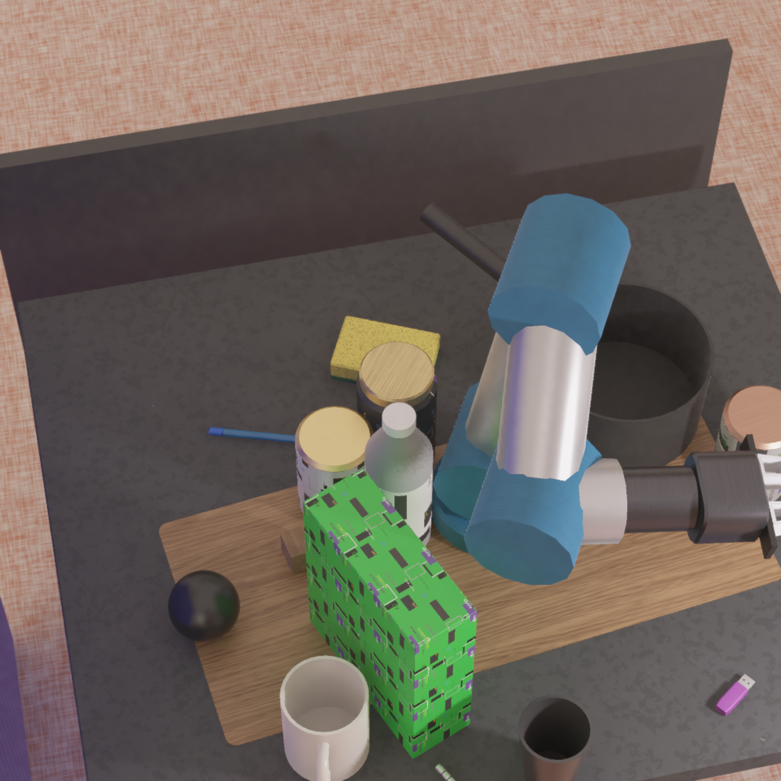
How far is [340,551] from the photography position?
5.856ft

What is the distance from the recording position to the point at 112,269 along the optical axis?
7.630 feet

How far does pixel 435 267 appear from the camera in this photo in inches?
87.74

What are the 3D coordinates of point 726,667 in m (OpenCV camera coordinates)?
(0.311, 0.256, 1.952)

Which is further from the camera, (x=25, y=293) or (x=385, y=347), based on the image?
(x=25, y=293)

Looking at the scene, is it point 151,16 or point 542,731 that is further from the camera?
point 151,16

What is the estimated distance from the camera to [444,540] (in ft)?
6.664

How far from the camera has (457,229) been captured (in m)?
2.104

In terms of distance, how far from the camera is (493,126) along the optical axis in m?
2.272

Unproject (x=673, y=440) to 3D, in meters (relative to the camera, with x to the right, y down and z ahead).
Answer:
(0.275, 0.049, 2.049)

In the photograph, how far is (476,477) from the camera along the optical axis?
1.928 meters

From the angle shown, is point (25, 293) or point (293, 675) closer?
point (293, 675)

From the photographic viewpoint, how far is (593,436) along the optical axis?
2030mm

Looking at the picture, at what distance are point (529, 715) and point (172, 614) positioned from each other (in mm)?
343

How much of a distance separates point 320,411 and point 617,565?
320mm

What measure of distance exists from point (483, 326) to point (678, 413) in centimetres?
26.5

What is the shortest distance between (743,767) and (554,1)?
71.85 inches
